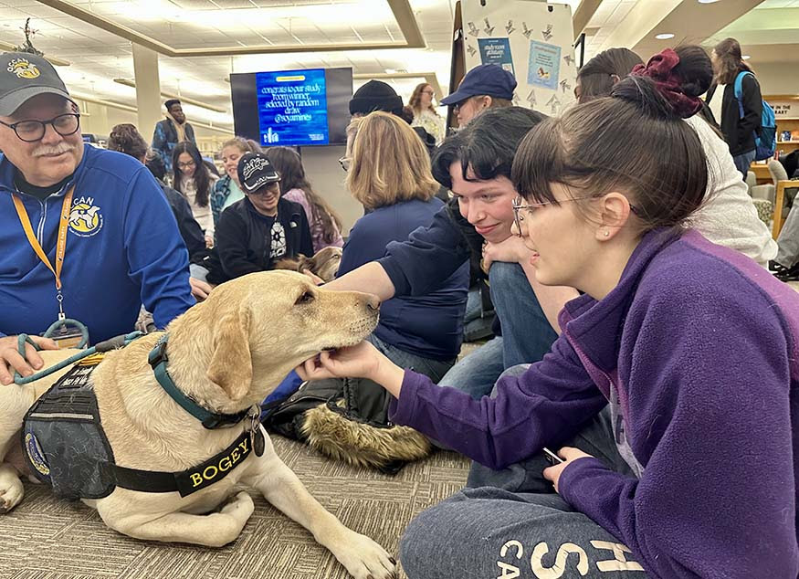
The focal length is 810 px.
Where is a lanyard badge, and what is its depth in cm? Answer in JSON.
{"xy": [58, 249], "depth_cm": 185.7}
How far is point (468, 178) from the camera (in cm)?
162.4
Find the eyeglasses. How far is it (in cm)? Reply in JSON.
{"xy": [538, 205], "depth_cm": 115.9}
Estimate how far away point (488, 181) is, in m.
1.604
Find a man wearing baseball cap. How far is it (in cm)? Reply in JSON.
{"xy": [257, 225], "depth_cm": 311.1}
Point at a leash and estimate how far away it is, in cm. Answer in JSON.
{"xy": [72, 358], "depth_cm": 162.7}
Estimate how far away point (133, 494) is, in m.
1.469
